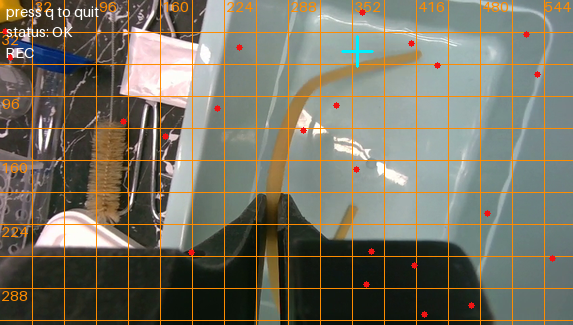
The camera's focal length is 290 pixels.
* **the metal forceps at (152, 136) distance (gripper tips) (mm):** 177
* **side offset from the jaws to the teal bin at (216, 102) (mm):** left 22
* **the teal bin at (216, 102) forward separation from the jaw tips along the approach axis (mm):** 19
